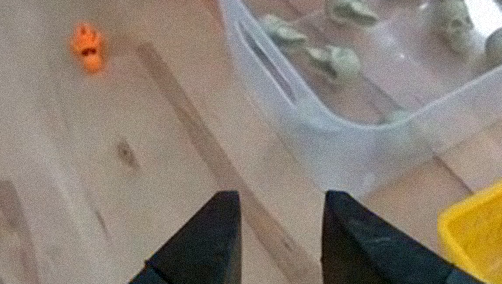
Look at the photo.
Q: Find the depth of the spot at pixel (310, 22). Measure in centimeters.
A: Approx. 36.5 centimetres
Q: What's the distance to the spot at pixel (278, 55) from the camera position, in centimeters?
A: Approx. 24.9 centimetres
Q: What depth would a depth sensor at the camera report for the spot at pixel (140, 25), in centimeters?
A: Approx. 36.6 centimetres
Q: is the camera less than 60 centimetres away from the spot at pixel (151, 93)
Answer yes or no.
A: Yes
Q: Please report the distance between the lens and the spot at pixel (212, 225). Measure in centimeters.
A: Approx. 8.9 centimetres
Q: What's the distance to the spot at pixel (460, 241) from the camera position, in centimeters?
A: Approx. 25.8 centimetres
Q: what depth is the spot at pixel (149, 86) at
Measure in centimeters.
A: Approx. 34.0 centimetres
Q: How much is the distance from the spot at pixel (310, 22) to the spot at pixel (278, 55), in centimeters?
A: Approx. 12.5 centimetres
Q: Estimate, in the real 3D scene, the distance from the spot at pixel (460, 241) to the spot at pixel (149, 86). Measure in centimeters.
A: Approx. 19.2 centimetres
